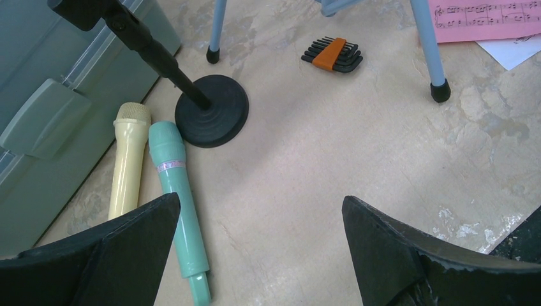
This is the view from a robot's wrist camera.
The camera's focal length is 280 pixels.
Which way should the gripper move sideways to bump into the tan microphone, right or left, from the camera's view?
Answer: left
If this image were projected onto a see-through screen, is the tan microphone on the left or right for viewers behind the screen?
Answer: right
